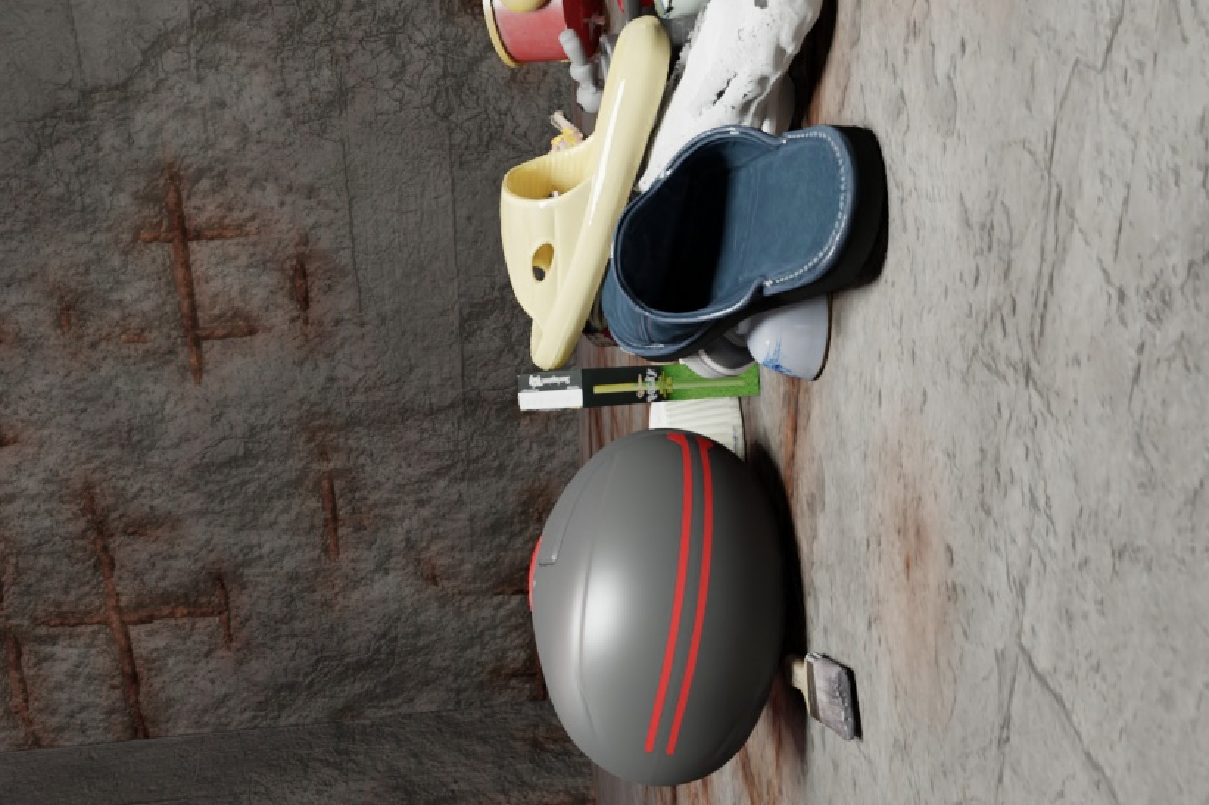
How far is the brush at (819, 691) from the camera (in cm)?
78.7
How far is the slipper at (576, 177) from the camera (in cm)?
90.0
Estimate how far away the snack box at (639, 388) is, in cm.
93.9
